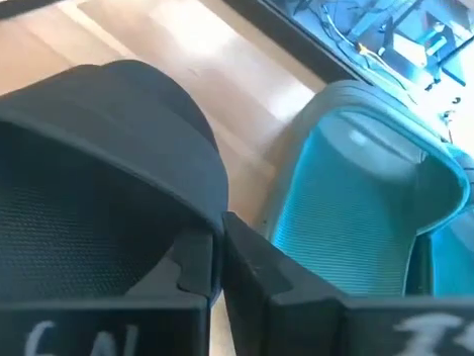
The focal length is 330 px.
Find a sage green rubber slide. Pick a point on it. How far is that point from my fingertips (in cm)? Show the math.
Where the fingertips would meet: at (221, 228), depth ≈ 10.9 cm
Sage green rubber slide: at (362, 197), depth ≈ 21.9 cm
Forward = object depth - fingertip depth = 21.9 - 10.9 = 11.0 cm
Right of the fingertips ≈ 10.6 cm
Down from the fingertips ≈ -0.2 cm
Total distance = √(forward² + right² + down²) = √(11.0² + 10.6² + (-0.2)²) = 15.3 cm
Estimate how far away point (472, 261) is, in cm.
21.7
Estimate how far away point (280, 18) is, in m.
0.31
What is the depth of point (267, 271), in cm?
6.5
